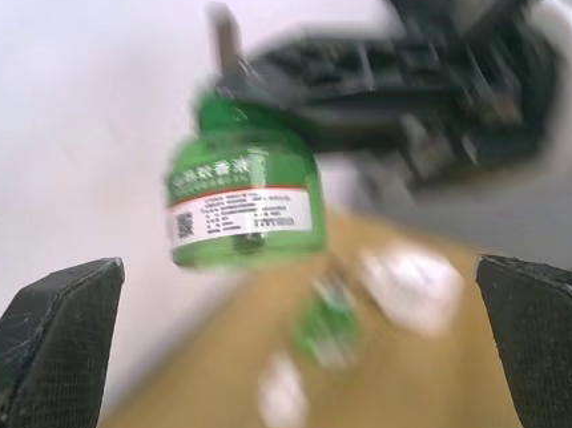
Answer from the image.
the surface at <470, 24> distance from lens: 15.5 centimeters
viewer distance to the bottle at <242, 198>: 12.8 centimeters
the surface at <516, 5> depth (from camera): 14.7 centimeters
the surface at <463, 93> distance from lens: 15.7 centimeters
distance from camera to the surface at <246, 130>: 13.3 centimeters
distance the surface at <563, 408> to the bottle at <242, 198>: 8.0 centimeters
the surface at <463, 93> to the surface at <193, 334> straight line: 34.7 centimeters
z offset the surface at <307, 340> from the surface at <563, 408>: 38.1 centimeters
